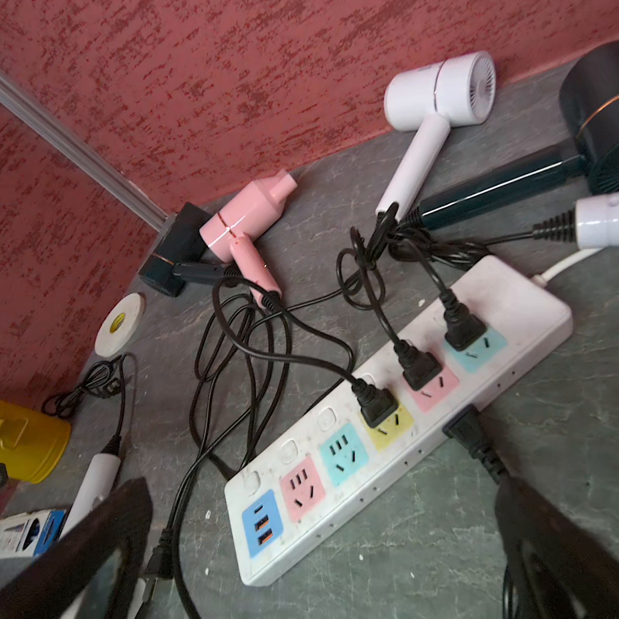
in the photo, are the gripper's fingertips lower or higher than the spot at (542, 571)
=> higher
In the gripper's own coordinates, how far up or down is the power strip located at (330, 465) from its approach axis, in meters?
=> 0.137 m down
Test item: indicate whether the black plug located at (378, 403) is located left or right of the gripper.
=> right
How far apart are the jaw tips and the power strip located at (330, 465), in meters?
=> roughly 0.186 m
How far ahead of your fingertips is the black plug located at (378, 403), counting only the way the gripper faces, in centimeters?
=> roughly 13.7 cm
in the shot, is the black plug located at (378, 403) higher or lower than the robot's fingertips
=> higher
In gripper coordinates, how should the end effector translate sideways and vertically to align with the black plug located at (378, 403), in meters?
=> 0.040 m right, 0.089 m down
